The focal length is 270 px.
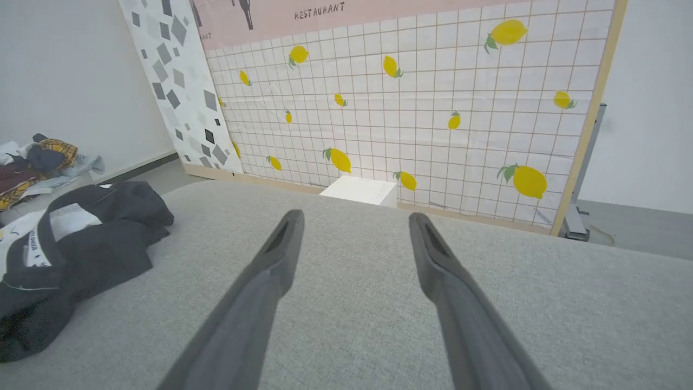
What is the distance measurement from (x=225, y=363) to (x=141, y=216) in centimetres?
34.6

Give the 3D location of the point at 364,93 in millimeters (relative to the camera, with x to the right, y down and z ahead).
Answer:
(55, -306, 808)

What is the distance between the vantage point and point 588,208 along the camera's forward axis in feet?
2.656

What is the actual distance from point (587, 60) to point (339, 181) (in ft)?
2.368

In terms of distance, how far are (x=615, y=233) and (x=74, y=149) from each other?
1.985 m

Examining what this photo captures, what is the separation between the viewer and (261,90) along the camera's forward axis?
0.997 m

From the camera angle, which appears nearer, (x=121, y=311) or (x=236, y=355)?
(x=236, y=355)

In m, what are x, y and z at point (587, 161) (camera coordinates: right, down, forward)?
(0.687, -0.094, 0.737)

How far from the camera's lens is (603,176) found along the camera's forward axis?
0.747m

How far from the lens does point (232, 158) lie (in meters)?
1.288

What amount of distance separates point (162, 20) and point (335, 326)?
141.0 centimetres

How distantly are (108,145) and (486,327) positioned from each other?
209.7 centimetres

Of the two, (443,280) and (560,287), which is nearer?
(443,280)

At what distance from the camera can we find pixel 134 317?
0.780 feet

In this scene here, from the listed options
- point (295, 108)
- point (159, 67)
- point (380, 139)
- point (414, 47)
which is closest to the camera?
point (414, 47)

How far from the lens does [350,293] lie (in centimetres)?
23.5

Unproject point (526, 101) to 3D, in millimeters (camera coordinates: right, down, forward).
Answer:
(424, -219, 616)

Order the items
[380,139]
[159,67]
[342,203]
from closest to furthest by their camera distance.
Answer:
[342,203] < [380,139] < [159,67]

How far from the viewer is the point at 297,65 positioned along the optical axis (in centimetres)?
87.4

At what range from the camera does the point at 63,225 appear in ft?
0.888

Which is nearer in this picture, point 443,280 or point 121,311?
point 443,280

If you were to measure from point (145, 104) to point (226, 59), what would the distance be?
1052mm

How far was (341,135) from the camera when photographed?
91.7 centimetres
